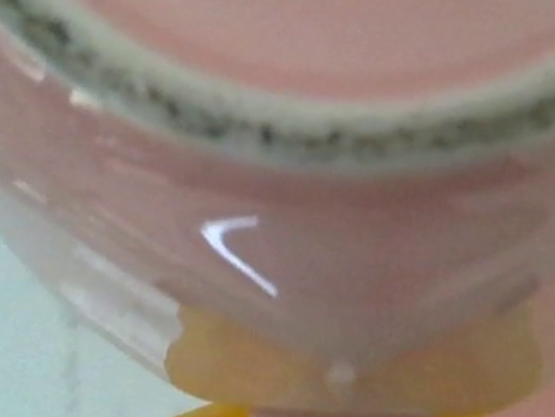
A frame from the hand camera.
In camera coordinates, the point at 277,388 has a depth of 0.06 m.
The camera sees the point at 33,325 at a depth of 0.17 m.
The depth of the point at 29,310 is 0.17 m.
The distance between the lens and the point at 23,334 is 0.17 m.
The depth of the point at 87,376 is 0.17 m.
The point at 0,250 is at a depth of 0.17 m.
The straight-line distance between the point at 277,388 and the point at 65,373 is 0.12 m.
